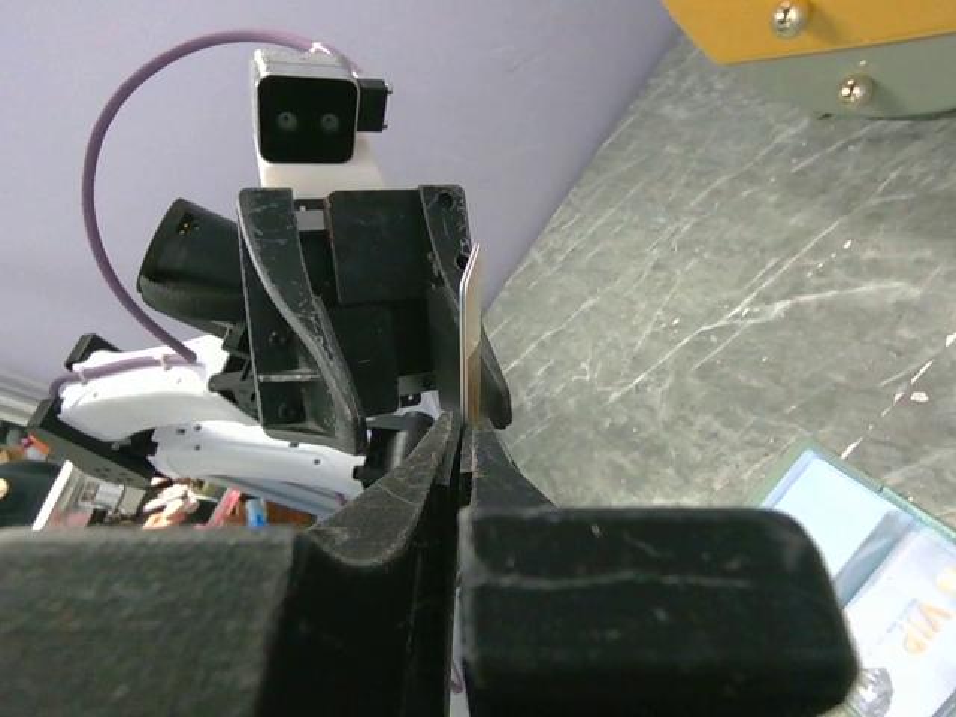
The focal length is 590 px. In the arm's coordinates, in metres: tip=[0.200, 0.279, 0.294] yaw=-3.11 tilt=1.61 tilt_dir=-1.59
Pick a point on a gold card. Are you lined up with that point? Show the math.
Gold card: pixel (929, 586)
Where the gripper would land if it went straight down: (930, 640)
Offset right in the image ≈ 0.010 m
Offset up in the image ≈ 0.024 m
Image right, in the arm's axes = (cos(yaw), sin(yaw)) = (cos(-3.11), sin(-3.11)) = (-1.000, -0.032)
Image up, in the arm's axes = (-sin(yaw), cos(yaw)) = (0.032, -1.000)
Move = offset right × image right + offset up × image up = 0.010 × (-1.000, -0.032) + 0.024 × (0.032, -1.000) = (-0.009, -0.024) m
Target = tip + move = (0.200, 0.279) + (-0.009, -0.024) = (0.191, 0.255) m
Distance to move = √((-0.009)² + (-0.024)²) = 0.026 m
Lined up (within 0.02 m)? 0.026 ≥ 0.02, so no
